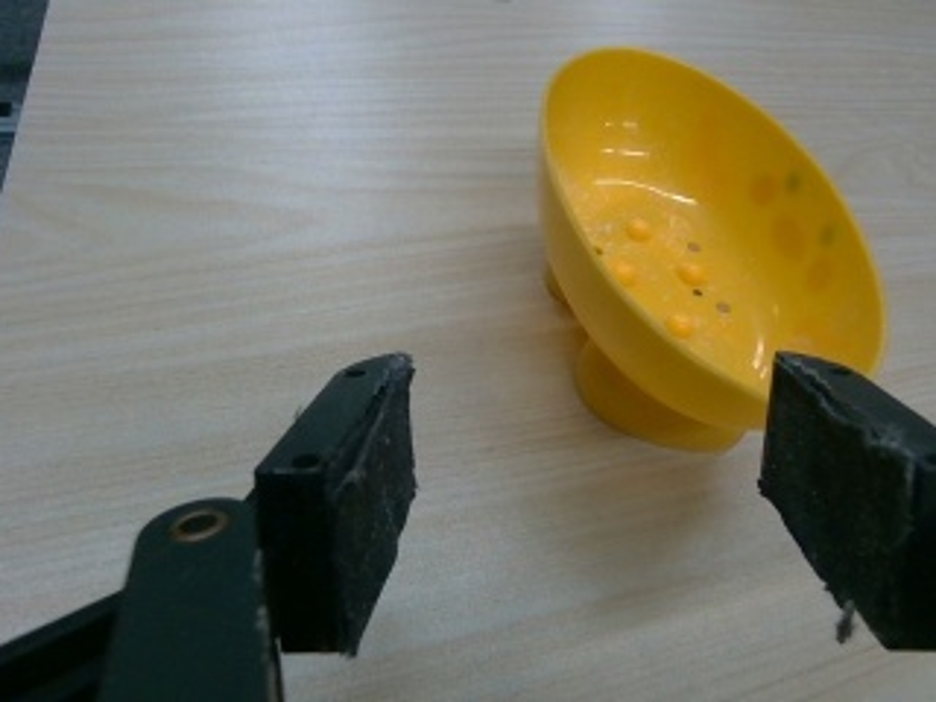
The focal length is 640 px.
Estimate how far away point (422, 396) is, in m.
0.169
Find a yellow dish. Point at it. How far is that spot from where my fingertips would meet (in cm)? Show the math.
Where the fingertips would meet: at (595, 387), depth ≈ 11.2 cm
Yellow dish: at (709, 232), depth ≈ 19.1 cm
Forward = object depth − fingertip depth = 19.1 − 11.2 = 7.9 cm
Right of the fingertips ≈ 4.2 cm
Down from the fingertips ≈ -4.2 cm
Straight-line distance = √(forward² + right² + down²) = √(7.9² + 4.2² + (-4.2)²) = 9.9 cm
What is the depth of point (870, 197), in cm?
26.8
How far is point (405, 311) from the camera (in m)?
0.184
